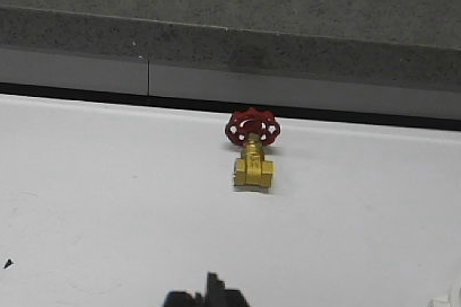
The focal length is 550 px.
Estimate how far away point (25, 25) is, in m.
0.533
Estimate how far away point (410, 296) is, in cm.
42.5
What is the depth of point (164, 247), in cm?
44.4
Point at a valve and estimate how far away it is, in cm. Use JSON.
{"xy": [252, 129], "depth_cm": 52.5}
